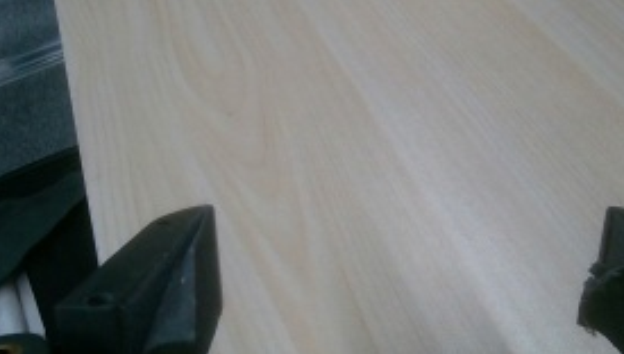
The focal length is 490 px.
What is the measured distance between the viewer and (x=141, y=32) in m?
0.241

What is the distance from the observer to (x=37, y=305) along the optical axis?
0.946 feet

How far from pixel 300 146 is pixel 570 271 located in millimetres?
101

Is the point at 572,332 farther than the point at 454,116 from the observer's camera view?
No

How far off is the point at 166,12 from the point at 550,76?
0.177 metres

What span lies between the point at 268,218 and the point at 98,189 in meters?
0.068

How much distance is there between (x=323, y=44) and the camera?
21.5cm

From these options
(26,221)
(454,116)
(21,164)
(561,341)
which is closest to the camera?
(561,341)

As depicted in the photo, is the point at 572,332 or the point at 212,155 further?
the point at 212,155

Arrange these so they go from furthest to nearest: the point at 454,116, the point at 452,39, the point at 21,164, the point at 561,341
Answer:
1. the point at 21,164
2. the point at 452,39
3. the point at 454,116
4. the point at 561,341

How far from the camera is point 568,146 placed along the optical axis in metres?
0.163

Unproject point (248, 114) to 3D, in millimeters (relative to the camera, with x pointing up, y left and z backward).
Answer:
(24, 24, -199)

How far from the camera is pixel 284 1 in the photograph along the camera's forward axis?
0.237 meters

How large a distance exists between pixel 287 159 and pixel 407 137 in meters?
0.045

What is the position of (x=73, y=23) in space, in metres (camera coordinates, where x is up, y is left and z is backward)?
(0.074, 0.115, -0.253)

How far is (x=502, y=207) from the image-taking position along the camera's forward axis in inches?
6.12

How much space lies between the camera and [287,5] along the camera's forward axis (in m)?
0.234

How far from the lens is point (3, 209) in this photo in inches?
13.66

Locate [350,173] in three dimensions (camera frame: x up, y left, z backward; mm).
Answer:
(1, -14, -174)

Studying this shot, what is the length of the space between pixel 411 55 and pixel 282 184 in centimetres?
7.8

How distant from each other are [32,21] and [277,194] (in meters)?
1.449

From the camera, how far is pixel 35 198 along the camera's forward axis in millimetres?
355

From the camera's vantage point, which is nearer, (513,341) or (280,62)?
(513,341)
